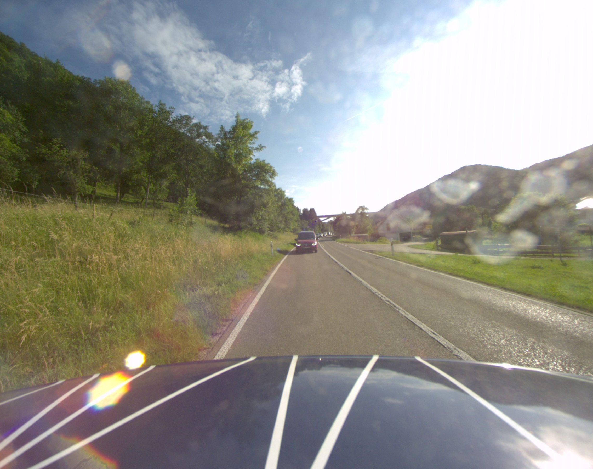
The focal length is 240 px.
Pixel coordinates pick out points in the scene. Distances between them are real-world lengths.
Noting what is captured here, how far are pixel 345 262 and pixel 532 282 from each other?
7436 mm

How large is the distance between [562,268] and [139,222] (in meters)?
21.0

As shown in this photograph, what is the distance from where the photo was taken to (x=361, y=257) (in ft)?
49.1

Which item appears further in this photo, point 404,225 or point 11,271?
point 404,225

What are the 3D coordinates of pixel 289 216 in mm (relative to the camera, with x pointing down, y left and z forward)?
(-4306, 1688, 56044)

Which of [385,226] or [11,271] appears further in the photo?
[385,226]

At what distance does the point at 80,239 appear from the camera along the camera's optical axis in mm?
7727

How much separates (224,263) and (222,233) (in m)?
11.8

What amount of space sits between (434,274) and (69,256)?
11.2m

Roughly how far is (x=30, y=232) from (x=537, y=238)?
5451 cm

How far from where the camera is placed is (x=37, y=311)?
135 inches

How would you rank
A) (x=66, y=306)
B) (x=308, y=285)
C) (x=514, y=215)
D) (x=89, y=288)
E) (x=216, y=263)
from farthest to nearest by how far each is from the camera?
(x=514, y=215) > (x=216, y=263) > (x=308, y=285) > (x=89, y=288) > (x=66, y=306)

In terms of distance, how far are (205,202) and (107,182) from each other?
130 ft

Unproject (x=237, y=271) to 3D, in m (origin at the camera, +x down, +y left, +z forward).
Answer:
(1.46, 2.33, 9.36)

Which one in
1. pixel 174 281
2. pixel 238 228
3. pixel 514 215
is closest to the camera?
pixel 174 281

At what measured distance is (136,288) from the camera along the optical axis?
5691 millimetres

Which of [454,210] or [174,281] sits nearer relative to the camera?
[174,281]

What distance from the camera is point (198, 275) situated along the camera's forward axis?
820 centimetres

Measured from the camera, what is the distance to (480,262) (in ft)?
46.5

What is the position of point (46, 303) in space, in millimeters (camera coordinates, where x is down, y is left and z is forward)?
(1180, 4273, 4051)

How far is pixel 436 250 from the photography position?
80.2 ft

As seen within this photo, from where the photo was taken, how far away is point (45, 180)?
2968 centimetres

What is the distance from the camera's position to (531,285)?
8.36 metres
